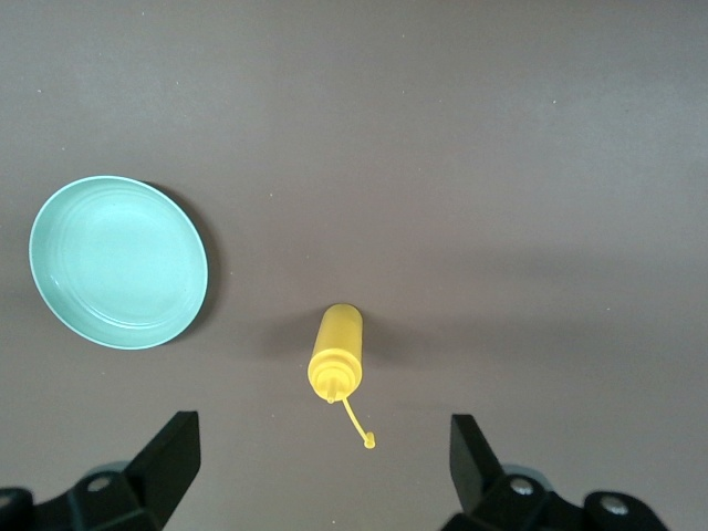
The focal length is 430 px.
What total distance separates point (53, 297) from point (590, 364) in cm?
63.7

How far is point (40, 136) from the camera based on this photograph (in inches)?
18.30

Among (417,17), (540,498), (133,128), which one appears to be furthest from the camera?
(133,128)

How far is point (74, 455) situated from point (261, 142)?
0.48 metres

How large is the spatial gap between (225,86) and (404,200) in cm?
22.5

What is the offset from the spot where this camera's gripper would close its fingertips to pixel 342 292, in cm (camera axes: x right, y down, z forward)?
(-0.6, -3.0, 33.6)

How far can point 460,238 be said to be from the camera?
48.1cm

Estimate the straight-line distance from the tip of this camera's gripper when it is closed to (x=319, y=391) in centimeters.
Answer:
20.7

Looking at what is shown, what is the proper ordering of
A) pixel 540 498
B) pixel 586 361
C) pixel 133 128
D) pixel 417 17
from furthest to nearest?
pixel 586 361
pixel 133 128
pixel 417 17
pixel 540 498

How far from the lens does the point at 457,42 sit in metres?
0.43

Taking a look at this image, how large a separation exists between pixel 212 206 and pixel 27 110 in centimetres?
22.1

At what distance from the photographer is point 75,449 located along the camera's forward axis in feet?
1.83

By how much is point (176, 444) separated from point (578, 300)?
481 mm

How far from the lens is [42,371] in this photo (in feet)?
1.75

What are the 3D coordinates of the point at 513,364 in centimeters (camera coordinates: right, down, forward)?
(19.0, 11.7, 51.5)

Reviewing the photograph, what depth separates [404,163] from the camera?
1.521ft

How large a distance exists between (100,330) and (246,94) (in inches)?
12.63

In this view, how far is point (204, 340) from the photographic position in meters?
0.52

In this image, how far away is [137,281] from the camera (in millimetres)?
497

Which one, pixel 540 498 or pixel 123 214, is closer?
pixel 540 498

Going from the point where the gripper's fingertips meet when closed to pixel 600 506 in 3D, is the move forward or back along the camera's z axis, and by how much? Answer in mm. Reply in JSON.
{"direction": "back", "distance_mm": 69}

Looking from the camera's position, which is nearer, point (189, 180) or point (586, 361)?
point (189, 180)

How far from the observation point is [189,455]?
0.468 ft

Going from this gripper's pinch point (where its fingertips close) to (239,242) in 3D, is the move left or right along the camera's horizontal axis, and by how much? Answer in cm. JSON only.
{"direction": "left", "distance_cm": 12.3}

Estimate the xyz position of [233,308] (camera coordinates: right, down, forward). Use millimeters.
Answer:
(-145, 48, 508)

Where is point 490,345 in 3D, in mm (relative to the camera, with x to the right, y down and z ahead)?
(160, 94, 510)

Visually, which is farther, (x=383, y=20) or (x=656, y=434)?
(x=656, y=434)
